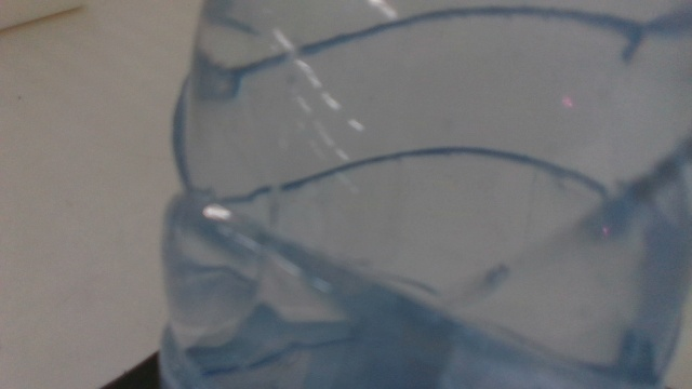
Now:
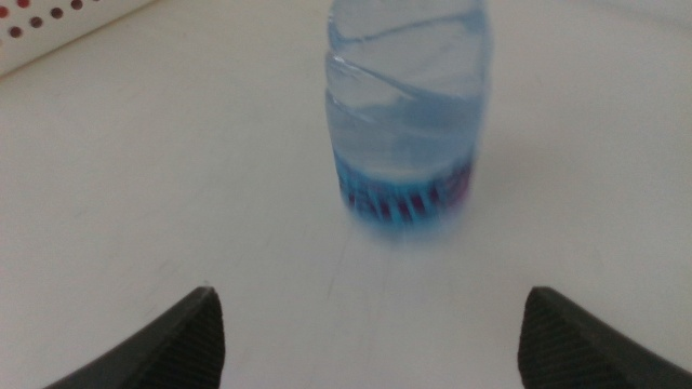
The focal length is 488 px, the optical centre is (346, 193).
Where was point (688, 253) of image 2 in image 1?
out of view
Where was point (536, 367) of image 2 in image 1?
on the gripper
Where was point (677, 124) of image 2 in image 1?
out of view
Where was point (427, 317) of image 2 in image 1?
out of view
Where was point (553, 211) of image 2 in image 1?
out of view
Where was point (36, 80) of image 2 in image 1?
out of view
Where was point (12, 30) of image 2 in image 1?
out of view
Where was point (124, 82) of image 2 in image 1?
out of view
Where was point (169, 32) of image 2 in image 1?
out of view
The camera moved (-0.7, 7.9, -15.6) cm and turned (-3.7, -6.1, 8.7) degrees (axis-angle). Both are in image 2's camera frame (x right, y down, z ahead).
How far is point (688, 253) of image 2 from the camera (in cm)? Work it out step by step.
Same point in image 1: out of view, so can't triangulate
Estimated depth ≈ 24.5 cm
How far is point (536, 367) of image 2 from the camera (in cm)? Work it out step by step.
Same point in image 1: it moves with the camera, so can't triangulate
Estimated depth ≈ 10.9 cm
